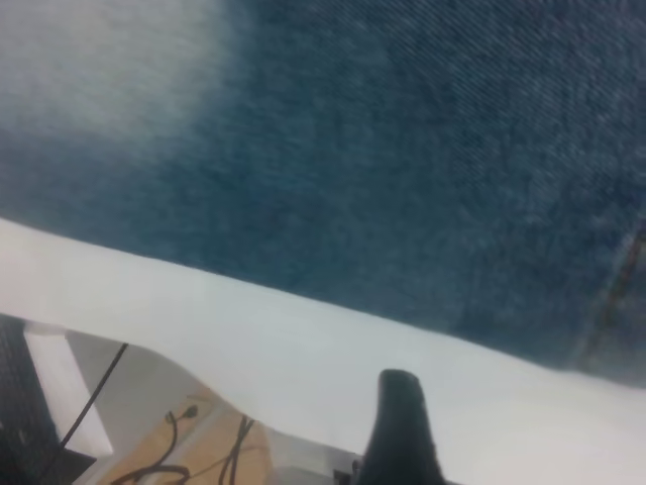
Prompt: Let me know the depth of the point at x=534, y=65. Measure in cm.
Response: approximately 13.0 cm

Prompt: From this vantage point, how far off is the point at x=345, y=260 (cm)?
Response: approximately 17.6 cm

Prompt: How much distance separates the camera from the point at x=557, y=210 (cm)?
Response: approximately 14.1 cm

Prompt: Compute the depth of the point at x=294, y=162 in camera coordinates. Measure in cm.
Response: approximately 16.9 cm

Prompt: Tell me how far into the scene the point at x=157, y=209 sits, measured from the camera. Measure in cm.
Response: approximately 20.3 cm

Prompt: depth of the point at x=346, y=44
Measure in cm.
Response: approximately 14.8 cm

